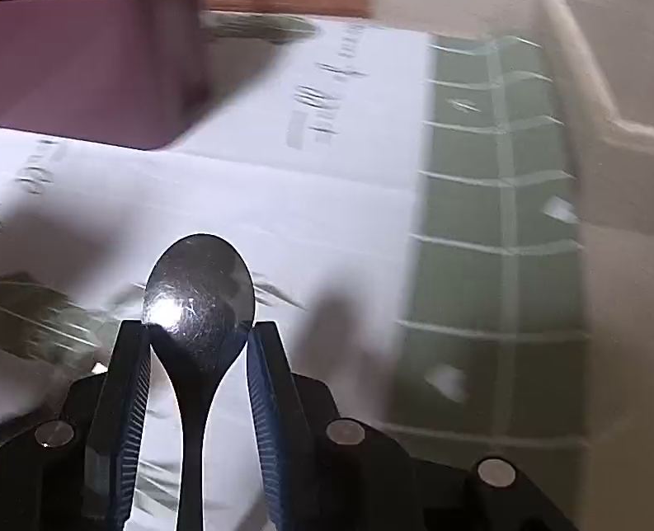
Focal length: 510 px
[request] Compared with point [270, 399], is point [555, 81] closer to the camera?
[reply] no
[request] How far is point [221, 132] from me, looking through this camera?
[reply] Somewhere near 0.292 meters.
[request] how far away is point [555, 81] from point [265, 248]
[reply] Best guess: 0.220 meters.
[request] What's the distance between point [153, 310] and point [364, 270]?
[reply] Around 0.126 meters.
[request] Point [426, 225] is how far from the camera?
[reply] I'd estimate 0.249 meters.
